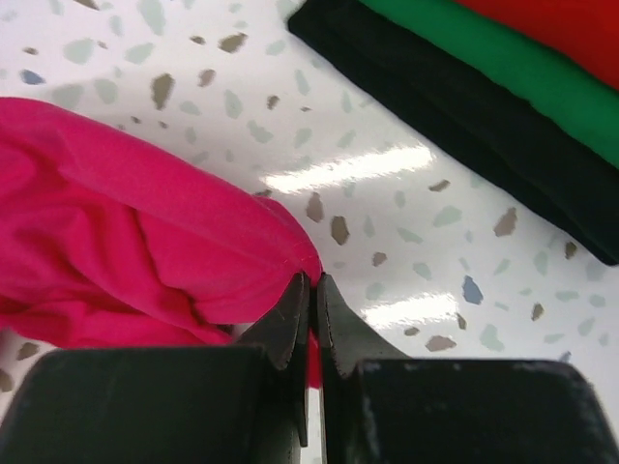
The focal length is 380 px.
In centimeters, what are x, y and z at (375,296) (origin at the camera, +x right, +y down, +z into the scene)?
(4.1, 4.1, 27.0)

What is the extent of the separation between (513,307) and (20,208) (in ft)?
1.08

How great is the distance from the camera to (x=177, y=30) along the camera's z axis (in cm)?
25.6

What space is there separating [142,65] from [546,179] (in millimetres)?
265

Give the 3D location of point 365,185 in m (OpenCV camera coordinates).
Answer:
(0.033, -0.037, 0.263)

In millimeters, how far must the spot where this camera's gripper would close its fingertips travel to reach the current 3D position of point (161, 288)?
124

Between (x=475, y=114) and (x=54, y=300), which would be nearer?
(x=475, y=114)

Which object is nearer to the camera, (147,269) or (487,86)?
(487,86)

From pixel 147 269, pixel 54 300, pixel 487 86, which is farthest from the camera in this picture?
pixel 54 300

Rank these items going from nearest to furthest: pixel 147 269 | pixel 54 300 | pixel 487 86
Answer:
pixel 487 86, pixel 147 269, pixel 54 300

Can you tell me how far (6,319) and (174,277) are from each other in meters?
0.13

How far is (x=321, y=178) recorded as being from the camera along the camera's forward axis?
0.864ft

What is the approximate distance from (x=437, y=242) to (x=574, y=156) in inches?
3.91

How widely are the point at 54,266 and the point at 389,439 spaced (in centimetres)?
26.8

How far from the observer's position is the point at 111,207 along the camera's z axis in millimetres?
227

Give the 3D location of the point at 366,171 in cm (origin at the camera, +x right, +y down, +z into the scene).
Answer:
(3.4, -4.6, 26.2)

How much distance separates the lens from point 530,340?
0.27m

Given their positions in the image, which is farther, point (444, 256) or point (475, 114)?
point (444, 256)

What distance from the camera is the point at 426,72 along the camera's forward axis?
0.683 ft

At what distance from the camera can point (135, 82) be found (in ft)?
0.85

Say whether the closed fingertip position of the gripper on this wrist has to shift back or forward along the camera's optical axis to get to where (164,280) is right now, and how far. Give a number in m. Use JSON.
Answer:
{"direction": "forward", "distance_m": 0.079}

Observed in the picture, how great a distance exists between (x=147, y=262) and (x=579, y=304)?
11.57 inches

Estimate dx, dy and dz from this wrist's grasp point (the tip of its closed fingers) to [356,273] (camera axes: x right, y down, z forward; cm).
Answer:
(2.9, 0.7, 11.9)

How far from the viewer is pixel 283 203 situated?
0.27 metres

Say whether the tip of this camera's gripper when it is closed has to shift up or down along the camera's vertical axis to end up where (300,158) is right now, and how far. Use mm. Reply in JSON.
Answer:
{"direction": "up", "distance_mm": 73}

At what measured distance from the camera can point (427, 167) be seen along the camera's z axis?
26.1 cm

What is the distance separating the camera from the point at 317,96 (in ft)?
0.85
